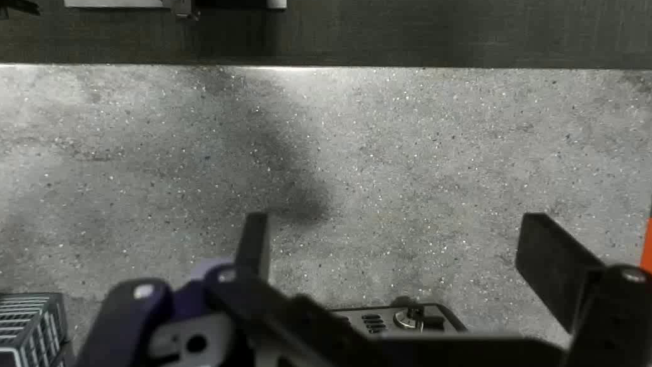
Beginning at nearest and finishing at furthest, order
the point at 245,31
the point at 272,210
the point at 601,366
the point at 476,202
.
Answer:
the point at 601,366, the point at 272,210, the point at 476,202, the point at 245,31

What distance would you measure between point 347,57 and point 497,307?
0.858m

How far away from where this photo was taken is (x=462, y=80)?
1.828 feet

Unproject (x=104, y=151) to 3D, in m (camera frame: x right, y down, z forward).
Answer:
(-0.239, -0.035, 0.489)

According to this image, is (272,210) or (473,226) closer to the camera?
(272,210)

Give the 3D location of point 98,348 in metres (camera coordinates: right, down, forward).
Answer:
(-0.044, 0.032, 0.088)

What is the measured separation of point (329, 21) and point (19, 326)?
3.487 ft

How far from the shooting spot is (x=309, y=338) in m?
0.086

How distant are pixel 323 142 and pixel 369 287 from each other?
202 mm

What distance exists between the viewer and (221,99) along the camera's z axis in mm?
500

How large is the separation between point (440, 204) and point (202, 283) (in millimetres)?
511

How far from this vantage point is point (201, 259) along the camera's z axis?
543 millimetres

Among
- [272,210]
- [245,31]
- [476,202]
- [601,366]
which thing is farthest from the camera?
[245,31]

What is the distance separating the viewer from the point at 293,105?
51.9cm

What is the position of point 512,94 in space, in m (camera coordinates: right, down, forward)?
(0.228, -0.109, 0.577)

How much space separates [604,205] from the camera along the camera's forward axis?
2.133 feet

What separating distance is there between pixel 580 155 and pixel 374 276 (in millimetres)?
313

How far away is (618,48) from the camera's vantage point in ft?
4.779

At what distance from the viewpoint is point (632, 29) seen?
1.450 m

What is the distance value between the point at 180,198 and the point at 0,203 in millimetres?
187

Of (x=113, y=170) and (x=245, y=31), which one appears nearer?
(x=113, y=170)

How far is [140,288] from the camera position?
10.5 centimetres

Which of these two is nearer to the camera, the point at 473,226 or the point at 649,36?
the point at 473,226
